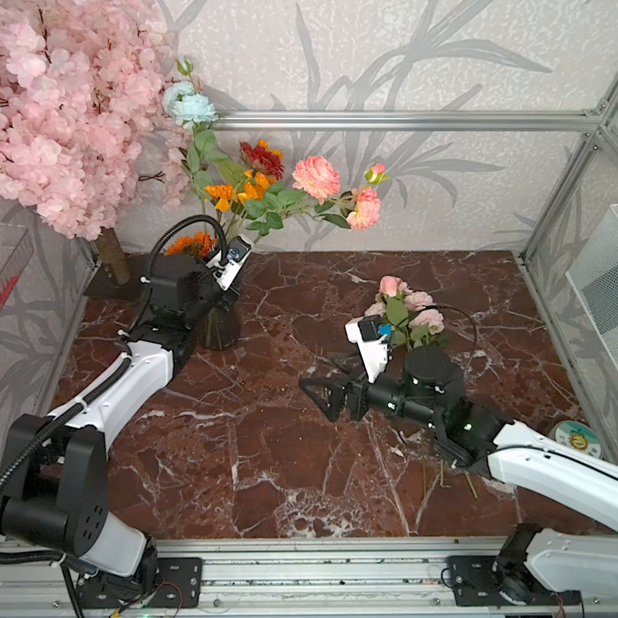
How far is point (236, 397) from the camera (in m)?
0.97
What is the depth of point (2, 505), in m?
0.45
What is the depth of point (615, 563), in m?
0.52
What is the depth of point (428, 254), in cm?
124.0
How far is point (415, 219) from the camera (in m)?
1.20
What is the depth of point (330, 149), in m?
1.04
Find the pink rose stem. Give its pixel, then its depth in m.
(390, 285), 1.047 m
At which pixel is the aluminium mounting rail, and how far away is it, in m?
(384, 578), 0.766 m
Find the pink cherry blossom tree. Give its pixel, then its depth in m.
(81, 136), 0.808 m
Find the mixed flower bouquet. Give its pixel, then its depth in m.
(249, 193), 0.808 m
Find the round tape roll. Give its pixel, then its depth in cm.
(575, 435), 82.8 cm
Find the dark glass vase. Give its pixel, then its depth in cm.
(219, 329), 100.7 cm
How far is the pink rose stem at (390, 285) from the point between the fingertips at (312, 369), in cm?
39.5
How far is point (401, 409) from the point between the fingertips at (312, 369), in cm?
15.5
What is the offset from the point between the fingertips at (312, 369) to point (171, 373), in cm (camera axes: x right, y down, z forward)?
-19.8, -1.1, -10.2
